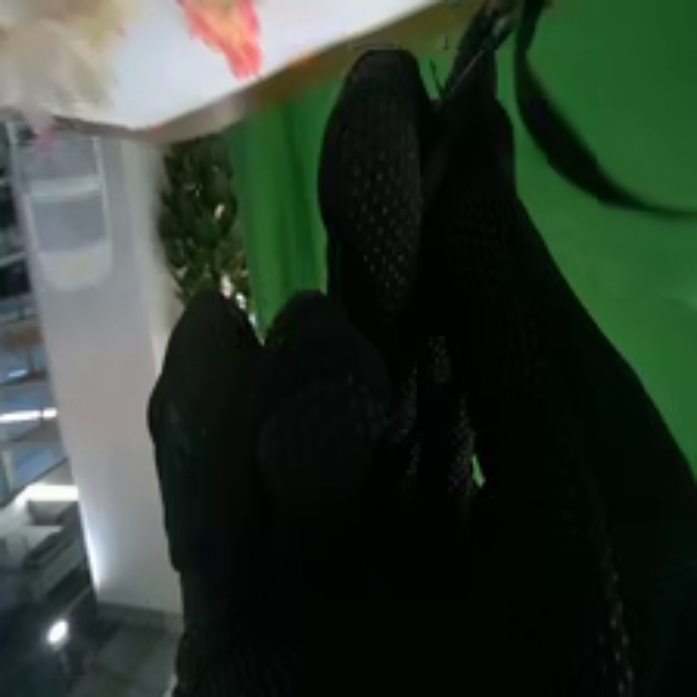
How far away does the pink flower seen at (231, 29) sit from the point where this was shot? A rough figure will do. roughly 18 cm
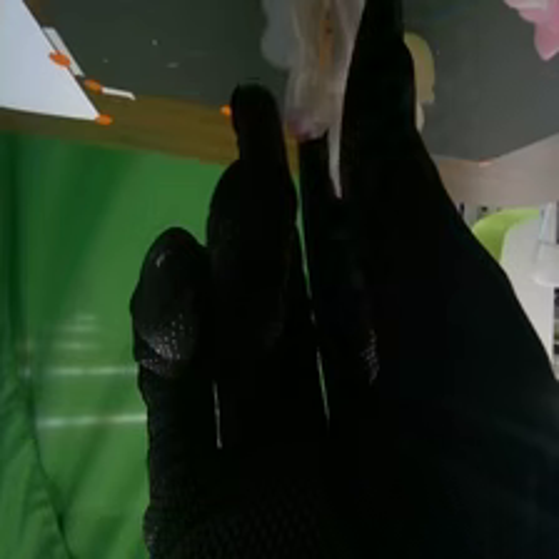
How far away does the spot at pixel (36, 360) sit from the point where this was shot? A rough figure will do. roughly 95 cm
